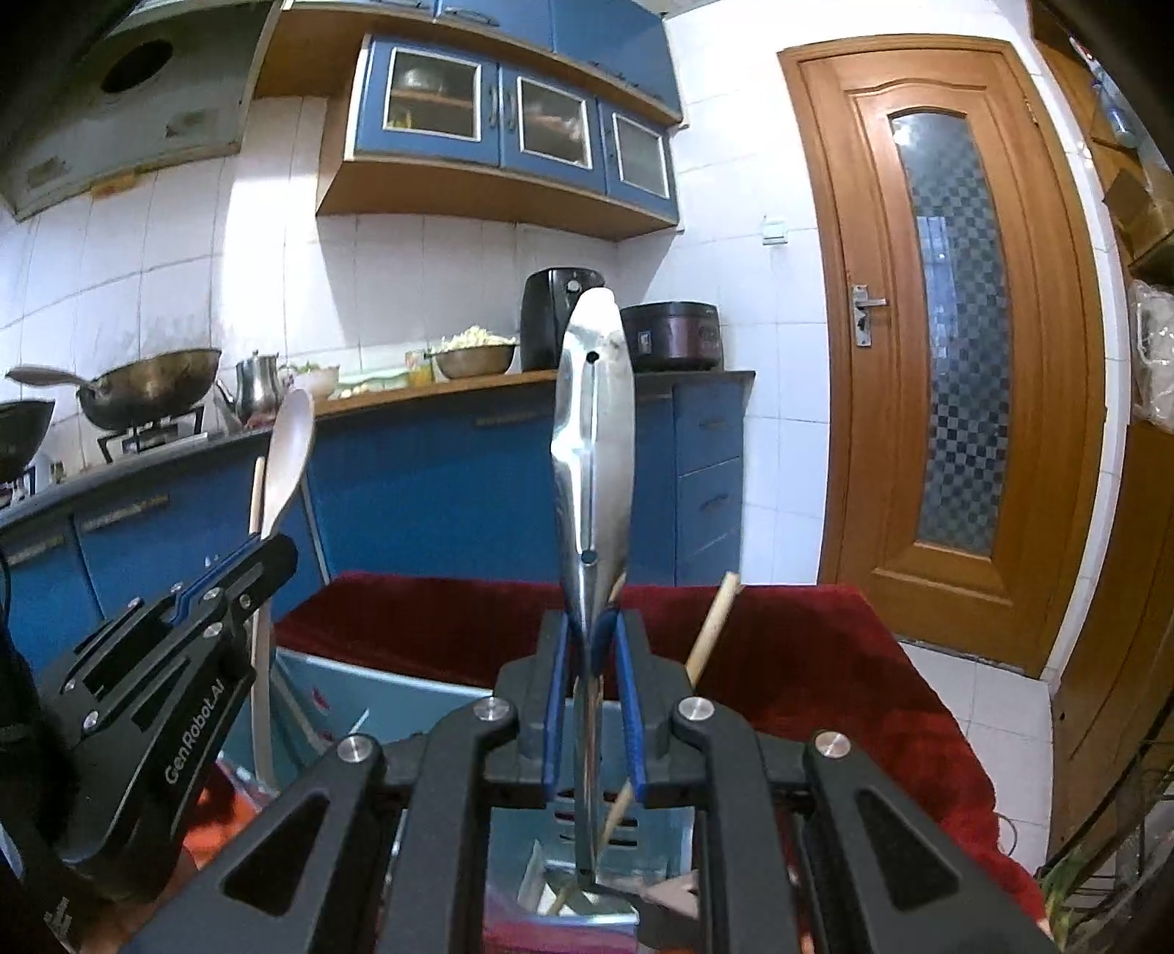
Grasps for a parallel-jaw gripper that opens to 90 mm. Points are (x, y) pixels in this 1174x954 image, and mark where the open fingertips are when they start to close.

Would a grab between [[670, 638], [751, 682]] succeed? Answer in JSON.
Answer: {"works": true}

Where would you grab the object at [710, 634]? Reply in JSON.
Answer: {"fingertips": [[682, 644], [744, 669]]}

